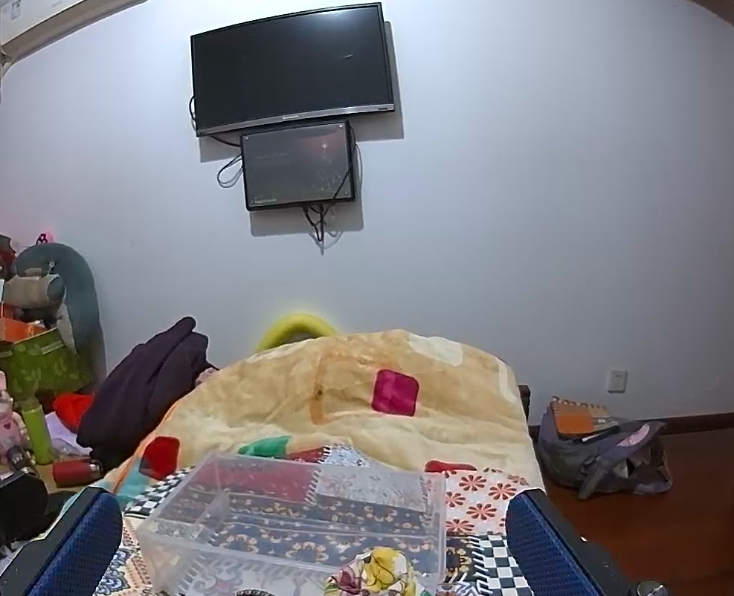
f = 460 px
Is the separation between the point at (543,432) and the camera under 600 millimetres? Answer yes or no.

No

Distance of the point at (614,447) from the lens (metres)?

About 1.259 metres

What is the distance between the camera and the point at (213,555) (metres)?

About 0.301 metres

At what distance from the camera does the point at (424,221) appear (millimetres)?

About 1616 millimetres

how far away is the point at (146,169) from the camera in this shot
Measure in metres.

About 1.647 metres

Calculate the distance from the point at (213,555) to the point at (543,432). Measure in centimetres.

About 143.5 centimetres

